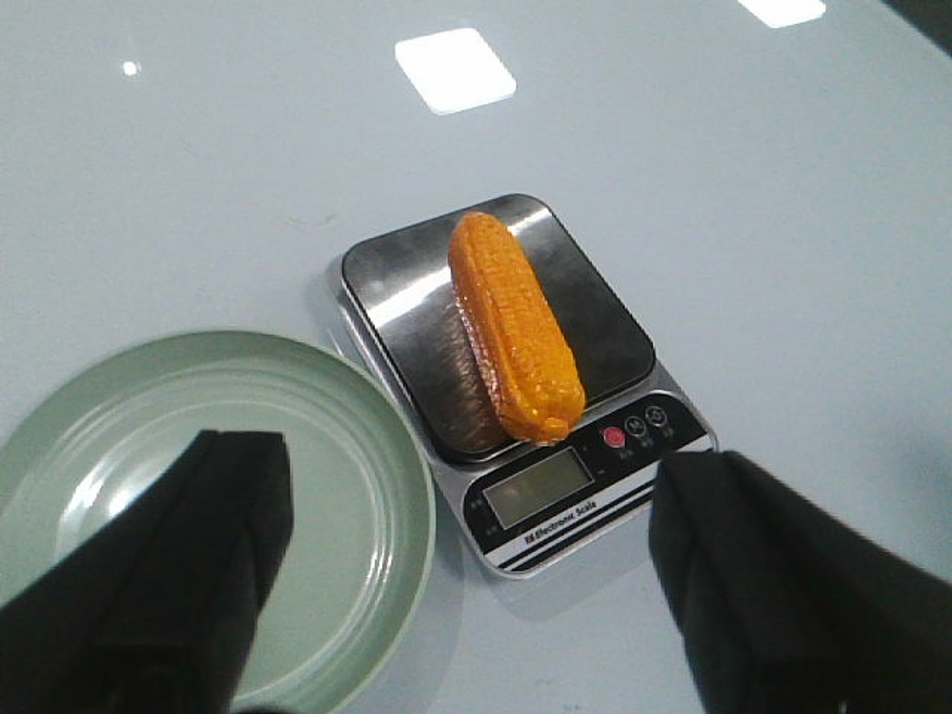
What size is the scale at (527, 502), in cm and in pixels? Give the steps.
Real size ≈ 19.6 cm
Edges: (434, 219), (614, 526)
Size in the image = √((614 - 434)² + (526 - 219)²) = 356 px
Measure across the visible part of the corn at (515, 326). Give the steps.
Real size ≈ 4.3 cm
Edges: (471, 342), (552, 313)
Size in the image = √((552 - 471)² + (342 - 313)²) = 86 px
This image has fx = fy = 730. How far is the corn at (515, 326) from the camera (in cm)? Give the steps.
Distance = focal length × real size / size in the image = 730 × 4.3 / 86 = 36.5 cm
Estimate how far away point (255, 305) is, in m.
0.420
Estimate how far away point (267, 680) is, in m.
0.306
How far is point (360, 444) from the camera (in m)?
0.369
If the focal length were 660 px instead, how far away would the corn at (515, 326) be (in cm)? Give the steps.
Distance = focal length × real size / size in the image = 660 × 4.3 / 86 = 33.0 cm
